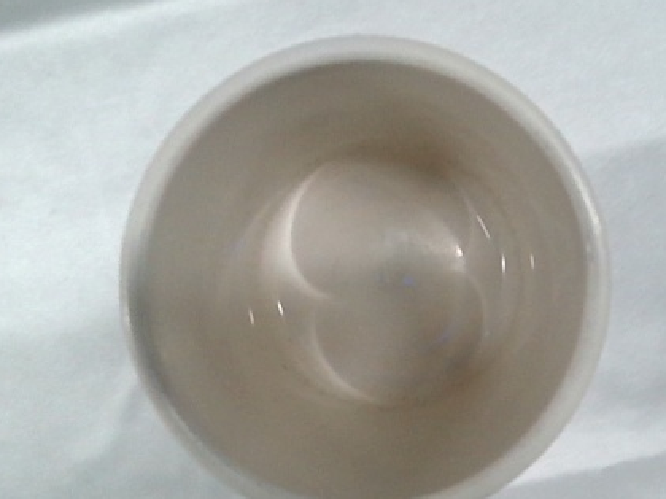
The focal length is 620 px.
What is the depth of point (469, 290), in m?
0.191
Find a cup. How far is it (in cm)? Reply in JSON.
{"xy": [366, 269], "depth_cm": 18.9}
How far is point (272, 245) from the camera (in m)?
0.180
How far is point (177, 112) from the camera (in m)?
0.327
